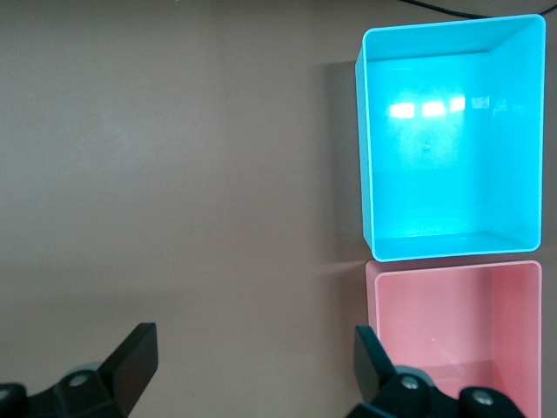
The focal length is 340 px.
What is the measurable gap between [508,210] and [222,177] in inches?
18.44

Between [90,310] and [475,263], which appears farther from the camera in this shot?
[90,310]

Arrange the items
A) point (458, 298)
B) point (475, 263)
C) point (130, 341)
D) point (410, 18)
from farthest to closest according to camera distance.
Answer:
1. point (458, 298)
2. point (410, 18)
3. point (475, 263)
4. point (130, 341)

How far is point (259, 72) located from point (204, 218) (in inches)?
10.27

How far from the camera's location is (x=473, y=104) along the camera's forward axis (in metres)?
0.554

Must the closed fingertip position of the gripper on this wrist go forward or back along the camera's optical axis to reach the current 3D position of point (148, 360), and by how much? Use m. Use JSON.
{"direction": "back", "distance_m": 0.023}

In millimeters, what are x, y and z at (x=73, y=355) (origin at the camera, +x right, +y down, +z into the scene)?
(-383, 269, 617)

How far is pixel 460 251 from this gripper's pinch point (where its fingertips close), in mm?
423

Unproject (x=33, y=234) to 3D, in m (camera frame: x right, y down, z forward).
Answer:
(-0.438, 0.043, 0.591)

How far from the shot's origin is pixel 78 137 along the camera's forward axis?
570mm

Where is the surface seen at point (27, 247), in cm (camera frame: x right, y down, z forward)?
(-45.1, 6.7, 59.4)

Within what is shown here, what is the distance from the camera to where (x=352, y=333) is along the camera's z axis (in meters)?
0.601

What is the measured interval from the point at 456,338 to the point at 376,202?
0.287 metres

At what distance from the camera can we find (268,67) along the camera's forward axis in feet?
1.809

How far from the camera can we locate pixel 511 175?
0.523 m

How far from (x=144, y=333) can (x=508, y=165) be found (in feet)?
1.915

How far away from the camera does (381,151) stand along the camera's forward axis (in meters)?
0.567

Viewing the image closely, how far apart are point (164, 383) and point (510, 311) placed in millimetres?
619

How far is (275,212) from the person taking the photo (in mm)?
579

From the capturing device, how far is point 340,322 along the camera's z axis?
23.61 inches

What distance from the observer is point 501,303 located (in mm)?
573

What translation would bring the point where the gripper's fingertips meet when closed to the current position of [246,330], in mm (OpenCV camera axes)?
(-50, 156, 441)

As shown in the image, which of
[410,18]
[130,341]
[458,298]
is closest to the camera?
[130,341]

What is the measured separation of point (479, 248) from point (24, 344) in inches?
31.36

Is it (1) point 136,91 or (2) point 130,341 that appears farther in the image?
(1) point 136,91

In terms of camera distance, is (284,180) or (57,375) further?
(57,375)

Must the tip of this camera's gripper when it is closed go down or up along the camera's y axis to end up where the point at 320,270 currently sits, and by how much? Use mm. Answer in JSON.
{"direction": "down", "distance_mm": 45}
